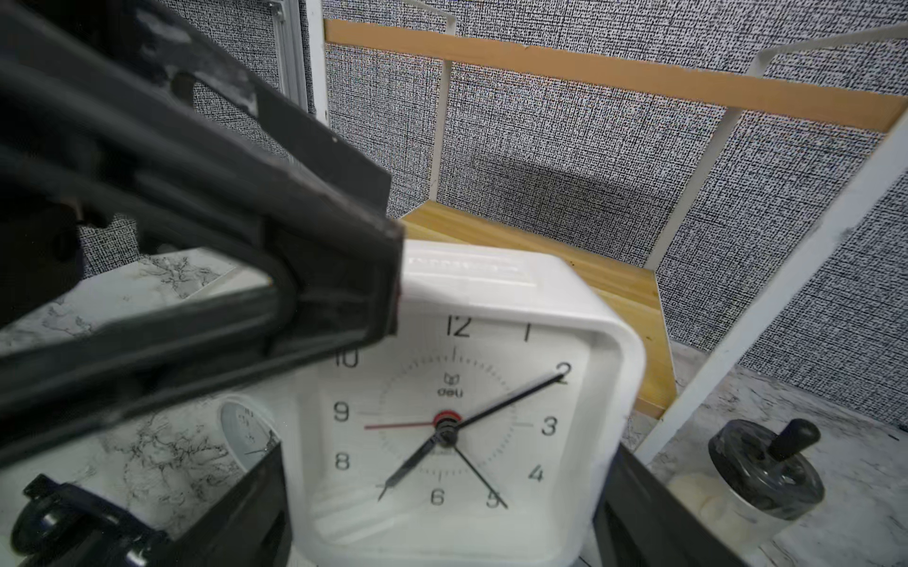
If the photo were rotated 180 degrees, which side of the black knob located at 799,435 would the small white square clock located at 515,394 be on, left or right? right
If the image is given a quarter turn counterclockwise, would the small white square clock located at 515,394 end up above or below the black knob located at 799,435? below
